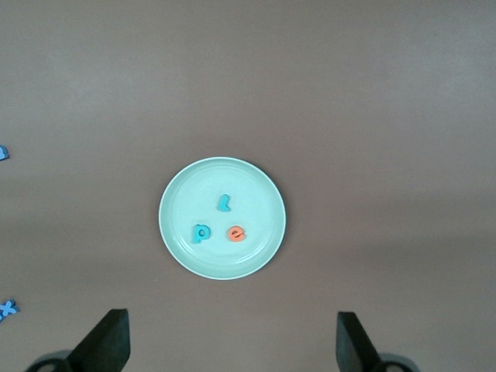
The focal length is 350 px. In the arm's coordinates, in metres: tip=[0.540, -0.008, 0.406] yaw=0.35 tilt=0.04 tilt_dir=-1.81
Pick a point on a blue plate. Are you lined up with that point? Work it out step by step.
Blue plate: pixel (222, 214)
Spot straight below the gripper: (256, 190)
Offset right in the picture: about -0.056 m
Offset up in the picture: about -0.039 m
Picture right, in the arm's axes = (cos(yaw), sin(yaw)) = (cos(0.35), sin(0.35)) = (0.939, 0.343)
Picture up, in the arm's axes = (-sin(yaw), cos(yaw)) = (-0.343, 0.939)
Move = offset right * picture right + offset up * picture up = -0.056 * (0.939, 0.343) + (-0.039) * (-0.343, 0.939) = (-0.039, -0.056) m
Goal = tip + move = (0.540, -0.008) + (-0.039, -0.056) = (0.501, -0.064) m
Length of the move = sqrt((-0.039)^2 + (-0.056)^2) = 0.068 m
Lined up (within 0.02 m)? 0.068 >= 0.02, so no
